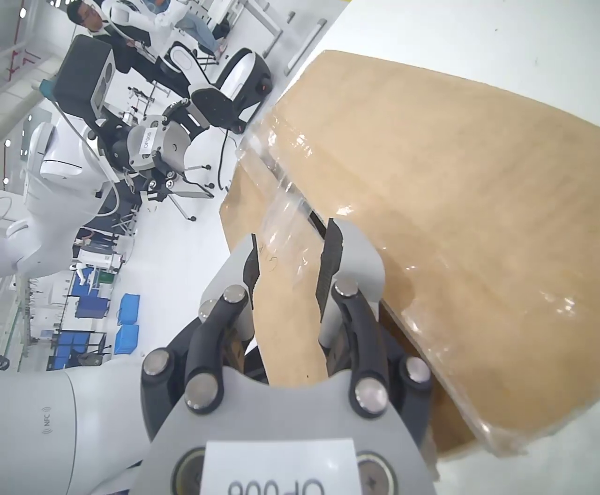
Next, the distance between the point at 440,20 and the tape at 281,211. (Unit: cm)
41.1 centimetres
What's the camera depth reading for the point at 440,20 in cm?
31.6 centimetres
Which object lies further away from the lens, the tape at 281,211 or the point at 242,305?
The tape at 281,211
Of the point at 44,226 and the point at 231,161, is the latter farther from the camera?
Yes
